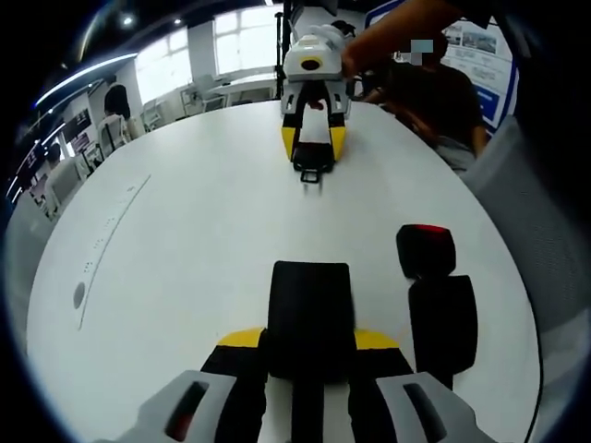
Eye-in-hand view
Distance between the spot at (340, 233) and the spot at (200, 124) please
(A) 89.0 cm
(B) 20.3 cm
(C) 33.3 cm
(D) 54.4 cm
(D)
depth of the spot at (396, 274)
(A) 9.9 cm
(B) 15.2 cm
(B)
Give me the difference in range between the spot at (297, 117) and the spot at (389, 287), the first being farther.
(A) 5.6 cm
(B) 9.6 cm
(B)
which of the spot at (200, 124) and the spot at (327, 81) does the camera see from farther away
(A) the spot at (327, 81)
(B) the spot at (200, 124)
(B)
Work out how far the spot at (389, 287) is from the spot at (297, 117).
(A) 17.4 cm
(B) 24.5 cm
(C) 34.3 cm
(D) 12.4 cm
(B)
how far away is the spot at (327, 81) from the spot at (396, 274)
(A) 13.2 cm
(B) 27.1 cm
(C) 55.2 cm
(D) 112.8 cm
(B)
depth from camera for the spot at (156, 225)
(A) 60.0 cm
(B) 19.2 cm
(C) 34.0 cm
(D) 106.1 cm
(B)
